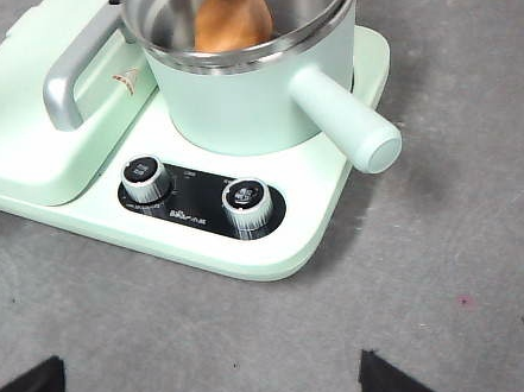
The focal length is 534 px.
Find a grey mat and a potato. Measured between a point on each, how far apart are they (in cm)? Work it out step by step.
Grey mat: pixel (487, 318), depth ≈ 35.5 cm
Potato: pixel (232, 14), depth ≈ 37.2 cm
Offset across the image ≈ 26.8 cm
Depth offset = 37.2 - 35.5 = 1.7 cm
Straight-line distance = √(offset across the image² + depth offset²) = √(26.8² + 1.7²) = 26.9 cm
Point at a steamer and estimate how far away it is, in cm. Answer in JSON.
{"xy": [250, 96], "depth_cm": 35.8}
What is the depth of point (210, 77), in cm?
35.0
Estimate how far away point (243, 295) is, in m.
0.405
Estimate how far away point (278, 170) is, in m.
0.394
